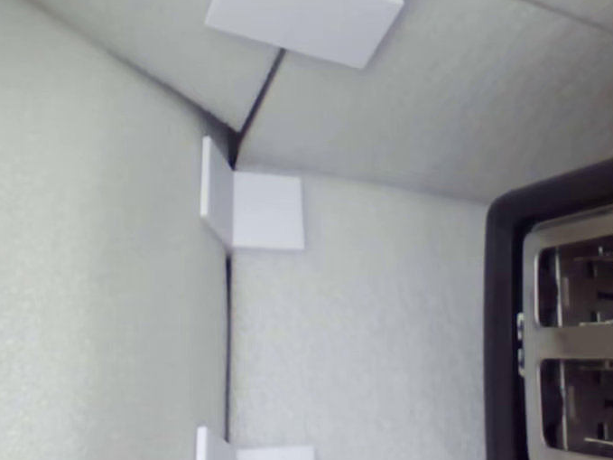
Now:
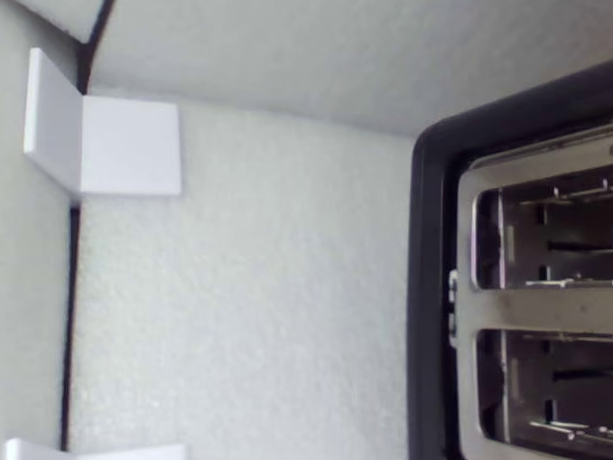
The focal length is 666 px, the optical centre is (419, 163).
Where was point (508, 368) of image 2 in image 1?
[566, 393]
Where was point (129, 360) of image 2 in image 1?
[268, 377]
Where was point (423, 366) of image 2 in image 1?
[497, 391]
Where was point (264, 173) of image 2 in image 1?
[366, 233]
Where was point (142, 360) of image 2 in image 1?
[277, 377]
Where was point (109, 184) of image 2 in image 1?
[253, 240]
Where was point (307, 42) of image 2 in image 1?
[402, 128]
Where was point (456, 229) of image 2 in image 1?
[522, 280]
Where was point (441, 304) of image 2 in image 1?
[512, 341]
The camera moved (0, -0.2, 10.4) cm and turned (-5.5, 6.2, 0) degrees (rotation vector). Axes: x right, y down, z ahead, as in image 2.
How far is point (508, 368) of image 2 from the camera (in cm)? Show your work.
Same point in image 1: (566, 393)
Lens distortion: small
Without the rotation = (566, 393) rotated by (5.5, -6.2, 0) degrees = (489, 320)
Parallax in y = 320 - 368 = -48 px
Pixels from centre = 320 - 163 = 157 px
Depth = (focal length * move down - pixels from centre * move ahead) / parallax = (666 * (-0.2) - 157 * 10.4) / (-48) = (-133.2 - 1632.8) / (-48) = -1766 / (-48) = 36.8 cm
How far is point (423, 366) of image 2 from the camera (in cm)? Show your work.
Same point in image 1: (497, 391)
Lens distortion: small
Without the rotation = (497, 391) rotated by (5.5, -6.2, 0) degrees = (423, 320)
Parallax in y = 320 - 366 = -46 px
Pixels from centre = 320 - 163 = 157 px
Depth = (focal length * move down - pixels from centre * move ahead) / parallax = (666 * (-0.2) - 157 * 10.4) / (-46) = (-133.2 - 1632.8) / (-46) = -1766 / (-46) = 38.4 cm
